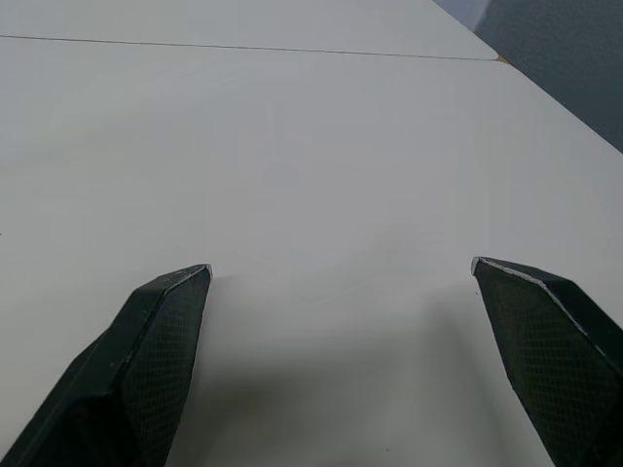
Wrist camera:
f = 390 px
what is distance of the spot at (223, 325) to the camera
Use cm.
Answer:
Maybe 10 centimetres.
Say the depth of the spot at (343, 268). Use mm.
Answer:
It's about 124 millimetres away.
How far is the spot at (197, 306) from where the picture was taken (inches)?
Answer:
Estimated at 4 inches.
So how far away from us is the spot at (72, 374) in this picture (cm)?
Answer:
I'd say 6 centimetres.
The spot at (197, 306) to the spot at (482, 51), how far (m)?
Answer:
It's about 0.31 metres.
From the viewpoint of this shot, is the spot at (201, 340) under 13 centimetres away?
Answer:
yep
